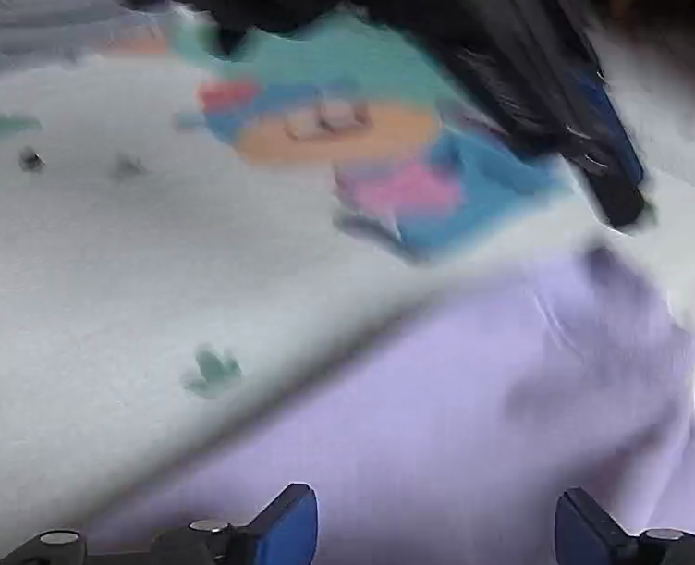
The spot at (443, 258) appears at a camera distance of 353mm.
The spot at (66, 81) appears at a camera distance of 521mm.
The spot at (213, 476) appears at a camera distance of 178mm.
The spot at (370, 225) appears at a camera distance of 373mm.
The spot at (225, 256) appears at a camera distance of 334mm.
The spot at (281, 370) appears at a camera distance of 273mm.
